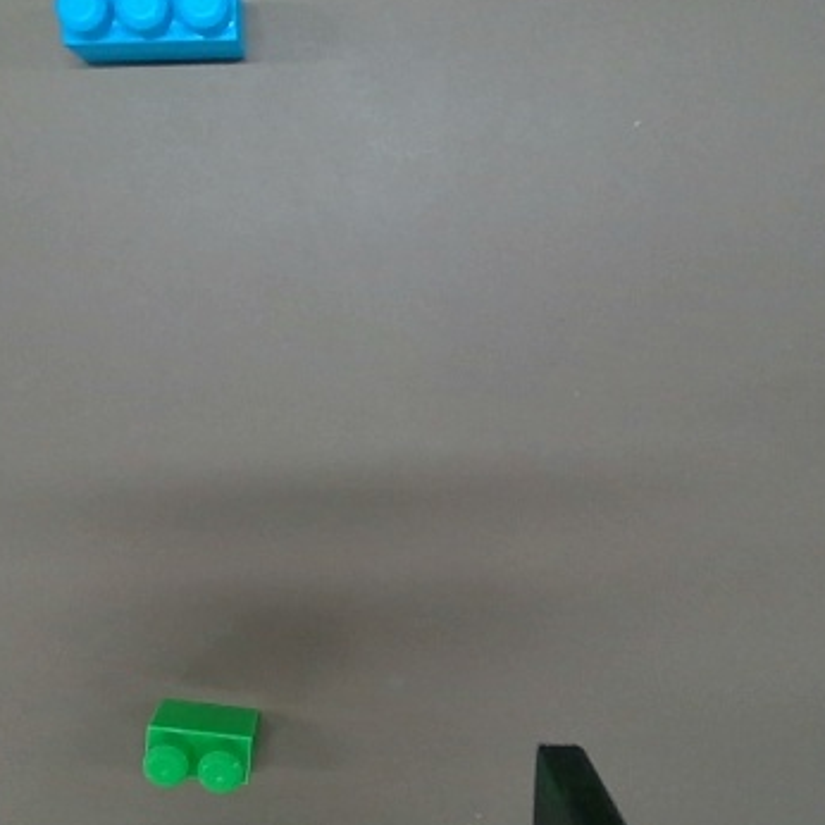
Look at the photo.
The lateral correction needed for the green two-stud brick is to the left.
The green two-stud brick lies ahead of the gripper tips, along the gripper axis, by 36.2 cm.
